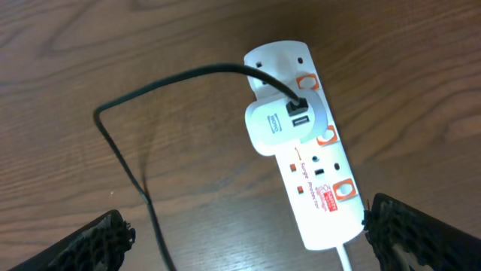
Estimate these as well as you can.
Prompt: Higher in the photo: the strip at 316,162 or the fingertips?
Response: The strip at 316,162.

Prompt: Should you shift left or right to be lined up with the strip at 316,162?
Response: Right.

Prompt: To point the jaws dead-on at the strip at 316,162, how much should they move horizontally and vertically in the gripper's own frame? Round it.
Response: 7 centimetres to the right; 5 centimetres down.

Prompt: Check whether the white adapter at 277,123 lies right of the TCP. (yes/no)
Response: Yes.

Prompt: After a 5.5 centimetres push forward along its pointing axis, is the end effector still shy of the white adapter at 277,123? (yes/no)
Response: Yes.

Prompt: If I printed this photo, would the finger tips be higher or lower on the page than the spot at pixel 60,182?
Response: Lower.

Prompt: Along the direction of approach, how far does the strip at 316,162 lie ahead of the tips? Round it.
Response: About 13 centimetres.

